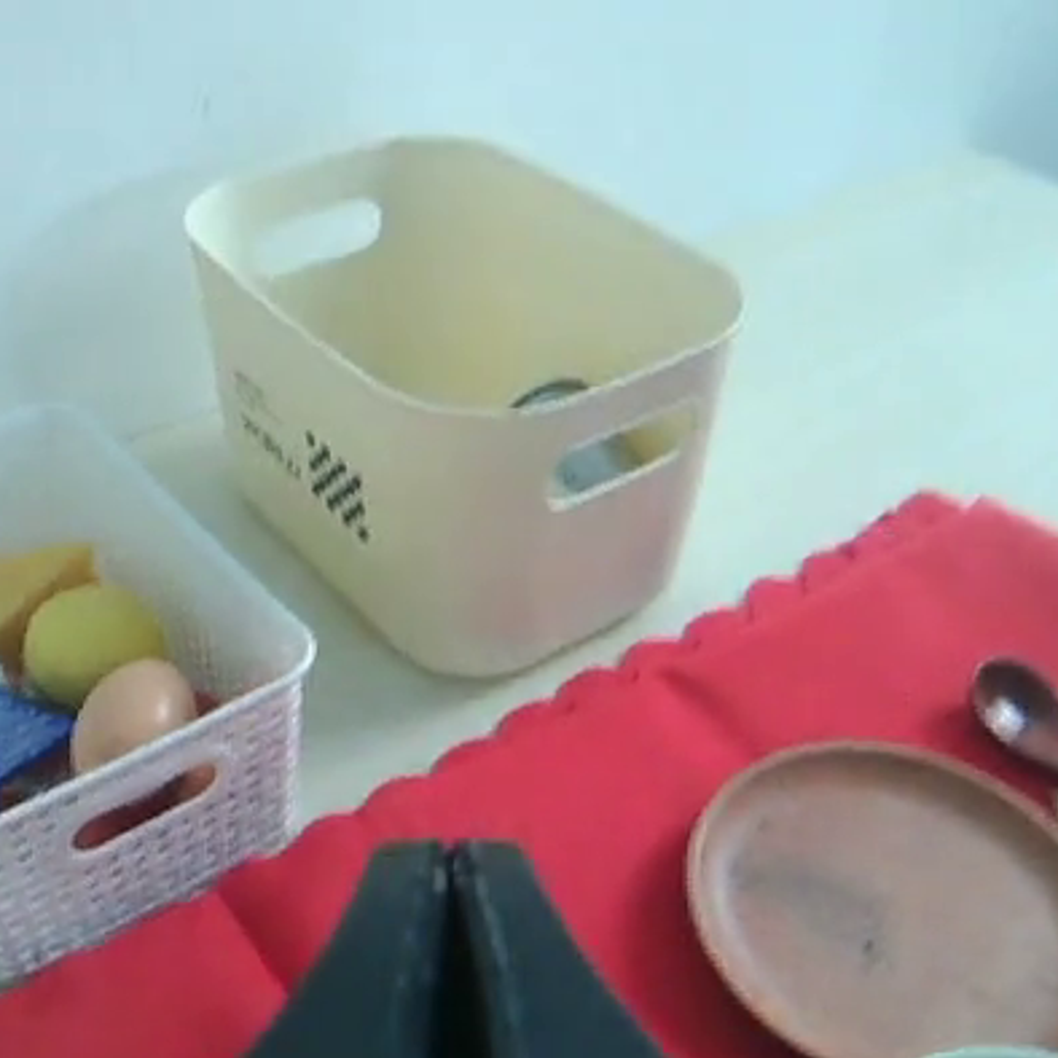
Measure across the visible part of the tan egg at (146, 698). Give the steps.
Actual size ≈ 4.3 cm
Opposite edges: (74, 733), (186, 680)
Apparent size = √((186 − 74)² + (733 − 680)²) = 124 px
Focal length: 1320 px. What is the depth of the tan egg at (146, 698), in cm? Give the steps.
Depth = focal length × actual size ÷ apparent size = 1320 × 4.3 ÷ 124 = 45.8 cm
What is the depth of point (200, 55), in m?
0.626
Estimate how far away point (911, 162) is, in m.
0.991
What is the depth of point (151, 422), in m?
0.726
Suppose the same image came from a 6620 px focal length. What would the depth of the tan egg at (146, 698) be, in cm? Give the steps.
Depth = focal length × actual size ÷ apparent size = 6620 × 4.3 ÷ 124 = 229.6 cm
